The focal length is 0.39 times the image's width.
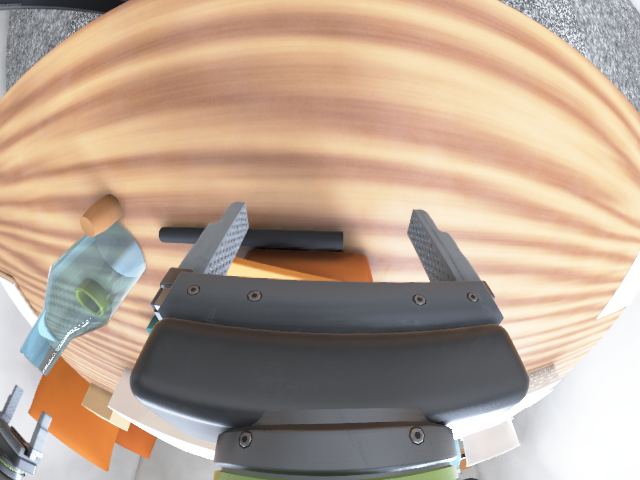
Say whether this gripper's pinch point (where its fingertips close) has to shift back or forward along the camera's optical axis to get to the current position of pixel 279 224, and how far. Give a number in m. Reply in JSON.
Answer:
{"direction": "forward", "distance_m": 0.057}

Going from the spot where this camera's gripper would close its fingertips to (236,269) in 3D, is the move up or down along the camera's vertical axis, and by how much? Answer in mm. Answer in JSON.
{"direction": "down", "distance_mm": 37}

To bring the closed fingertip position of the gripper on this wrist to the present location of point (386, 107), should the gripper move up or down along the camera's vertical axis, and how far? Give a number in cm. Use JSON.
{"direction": "up", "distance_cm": 8.4}

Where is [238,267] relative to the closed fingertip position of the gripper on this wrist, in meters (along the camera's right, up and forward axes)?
(-0.068, -0.036, 0.017)

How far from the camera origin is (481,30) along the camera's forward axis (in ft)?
0.385

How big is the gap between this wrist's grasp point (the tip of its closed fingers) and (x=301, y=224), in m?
0.061

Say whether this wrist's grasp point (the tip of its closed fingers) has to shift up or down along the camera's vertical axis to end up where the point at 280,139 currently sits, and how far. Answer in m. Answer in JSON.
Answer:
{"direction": "up", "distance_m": 0.062}

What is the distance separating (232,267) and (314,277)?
63mm

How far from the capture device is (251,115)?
0.168m

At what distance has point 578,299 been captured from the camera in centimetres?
29.6

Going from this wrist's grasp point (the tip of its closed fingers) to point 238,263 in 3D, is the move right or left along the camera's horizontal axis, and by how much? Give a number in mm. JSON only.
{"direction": "left", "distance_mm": 67}

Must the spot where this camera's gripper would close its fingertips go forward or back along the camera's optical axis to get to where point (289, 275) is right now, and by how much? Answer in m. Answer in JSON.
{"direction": "forward", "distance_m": 0.021}

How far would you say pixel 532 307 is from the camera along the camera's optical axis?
29.4cm

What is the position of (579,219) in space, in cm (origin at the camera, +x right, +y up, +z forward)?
(35.1, 2.8, 20.4)

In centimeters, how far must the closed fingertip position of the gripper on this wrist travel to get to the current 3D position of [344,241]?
7.0

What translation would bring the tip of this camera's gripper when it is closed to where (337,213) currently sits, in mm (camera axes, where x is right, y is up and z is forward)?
(9, 8, 51)

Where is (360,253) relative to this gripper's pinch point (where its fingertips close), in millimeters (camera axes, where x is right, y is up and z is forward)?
(32, -28, 70)

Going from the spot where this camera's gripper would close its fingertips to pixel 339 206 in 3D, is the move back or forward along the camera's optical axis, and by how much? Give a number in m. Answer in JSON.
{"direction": "forward", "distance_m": 0.047}
